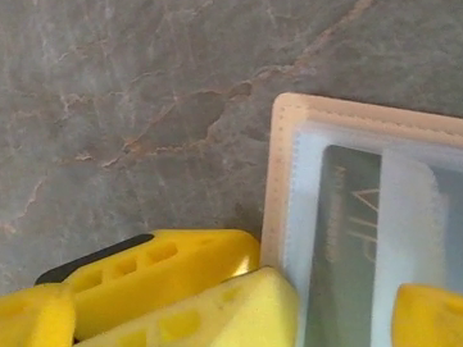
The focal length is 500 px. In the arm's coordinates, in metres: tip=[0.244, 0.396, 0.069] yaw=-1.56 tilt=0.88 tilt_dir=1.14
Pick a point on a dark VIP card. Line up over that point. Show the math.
Dark VIP card: at (337, 328)
Spot straight below the gripper: (364, 249)
Error right in the image ≈ -0.006 m
Error up in the image ≈ -0.022 m
Image right, in the arm's axes = (cos(yaw), sin(yaw)) = (cos(-1.56), sin(-1.56)) = (0.011, -1.000)
Image up, in the arm's axes = (-sin(yaw), cos(yaw)) = (1.000, 0.011)
Move = error right × image right + error up × image up = -0.006 × (0.011, -1.000) + (-0.022) × (1.000, 0.011) = (-0.022, 0.006) m
New position = tip + move = (0.244, 0.396) + (-0.022, 0.006) = (0.222, 0.402) m
Distance to move = √((-0.022)² + 0.006²) = 0.023 m
Lined up already (within 0.02 m)? 0.023 ≥ 0.02, so no
